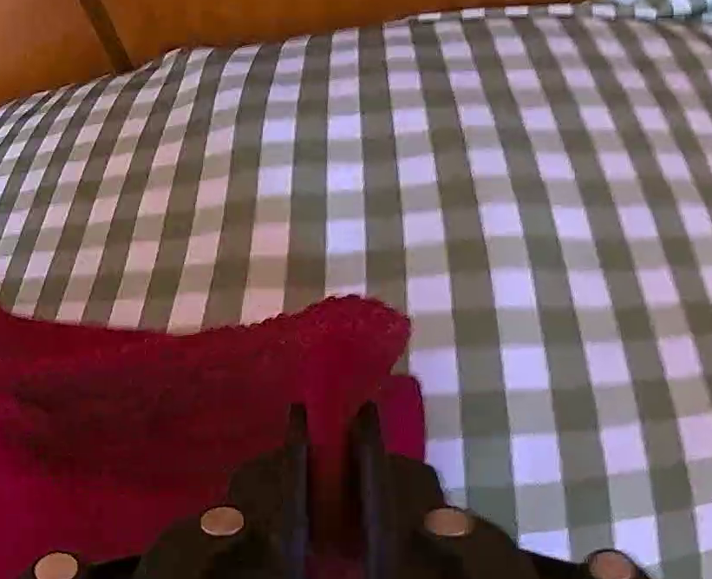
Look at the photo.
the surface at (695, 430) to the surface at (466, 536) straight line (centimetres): 11.4
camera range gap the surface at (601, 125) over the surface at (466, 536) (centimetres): 14.5
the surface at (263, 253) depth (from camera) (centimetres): 20.3
